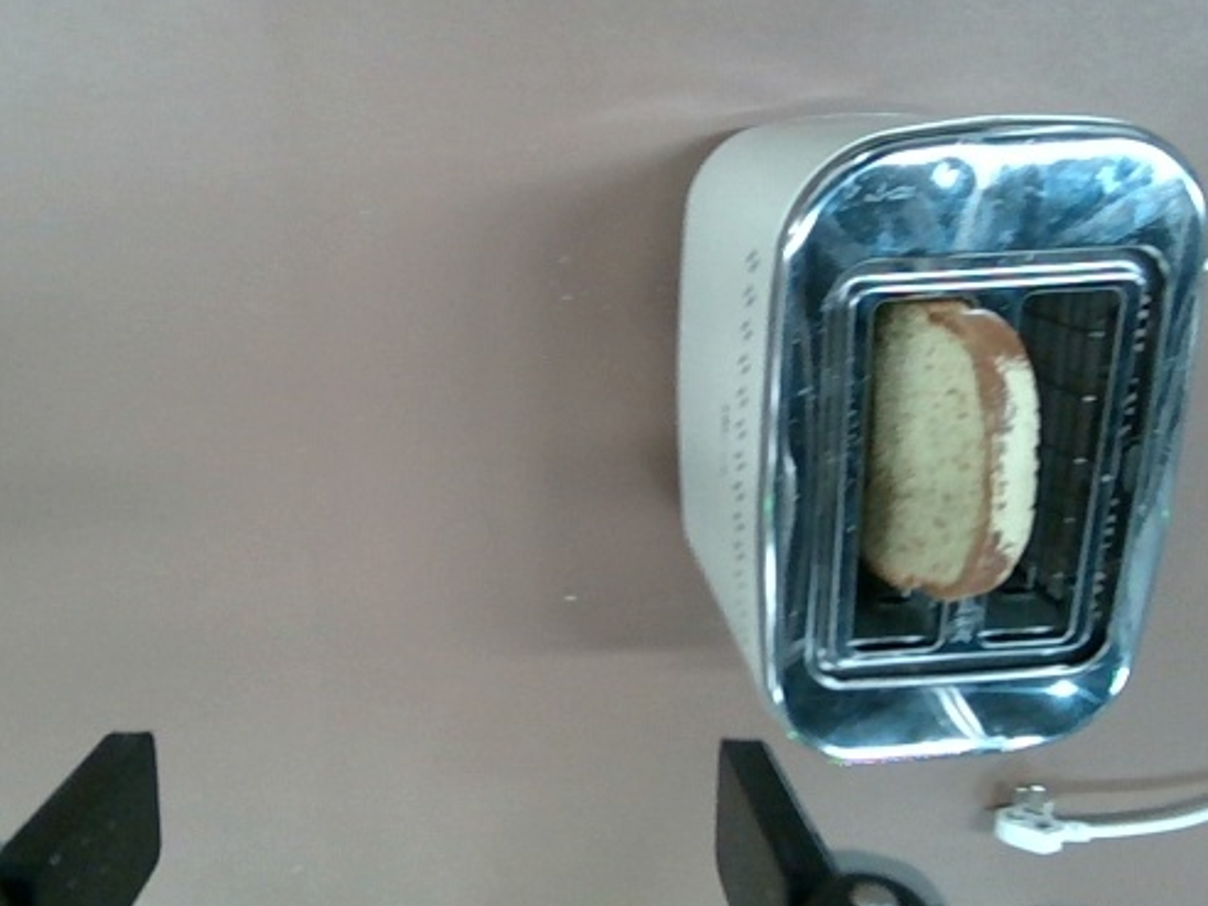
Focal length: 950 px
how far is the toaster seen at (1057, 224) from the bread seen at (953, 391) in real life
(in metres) 0.07
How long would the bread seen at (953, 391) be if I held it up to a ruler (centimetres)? 10
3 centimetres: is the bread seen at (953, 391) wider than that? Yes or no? yes
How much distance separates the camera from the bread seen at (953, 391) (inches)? 13
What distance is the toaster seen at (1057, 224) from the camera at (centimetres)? 32
